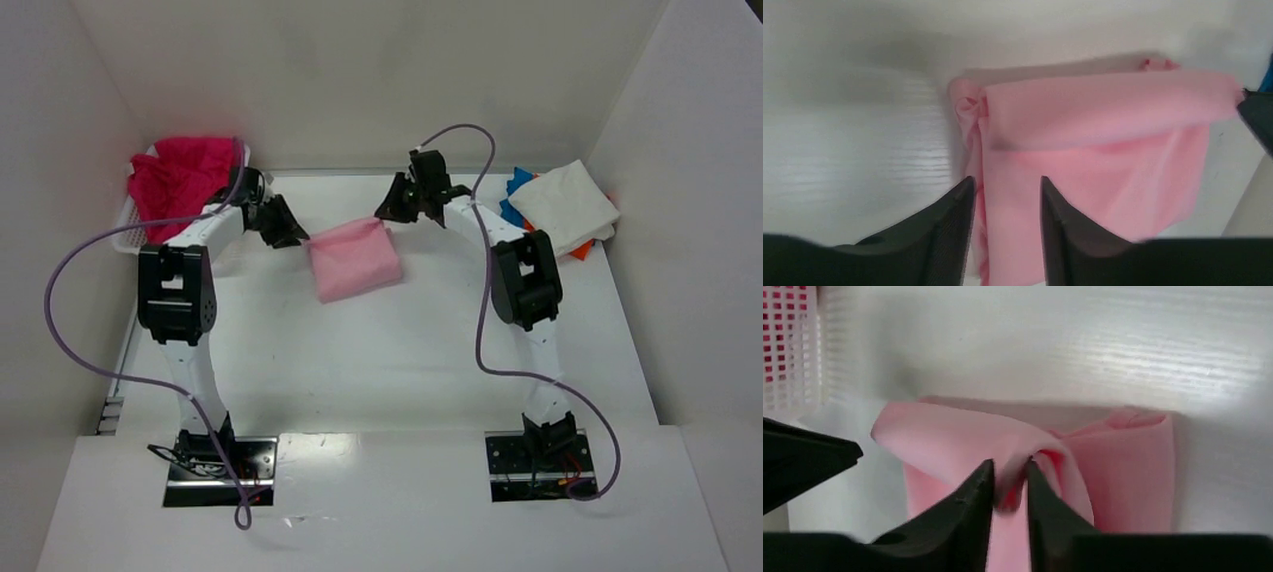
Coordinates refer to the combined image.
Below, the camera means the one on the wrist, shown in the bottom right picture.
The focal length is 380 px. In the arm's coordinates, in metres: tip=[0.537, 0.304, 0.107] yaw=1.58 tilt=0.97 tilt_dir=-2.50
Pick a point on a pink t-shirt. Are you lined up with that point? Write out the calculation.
Pink t-shirt: at (1123, 461)
Going straight down, the gripper lands at: (1011, 467)
Error right in the picture ≈ 0.017 m
Error up in the picture ≈ -0.006 m
Picture right, in the arm's axes = (cos(yaw), sin(yaw)) = (cos(1.58), sin(1.58)) = (-0.009, 1.000)
Picture up, in the arm's axes = (-sin(yaw), cos(yaw)) = (-1.000, -0.009)
Move = error right · picture right + error up · picture up = 0.017 · (-0.009, 1.000) + (-0.006) · (-1.000, -0.009) = (0.006, 0.017) m
Target = tip + move = (0.537, 0.304) + (0.006, 0.017) = (0.543, 0.321) m
Length of the move = √(0.006² + 0.017²) = 0.018 m
Lined up (within 0.02 m)? 0.018 < 0.02, so yes
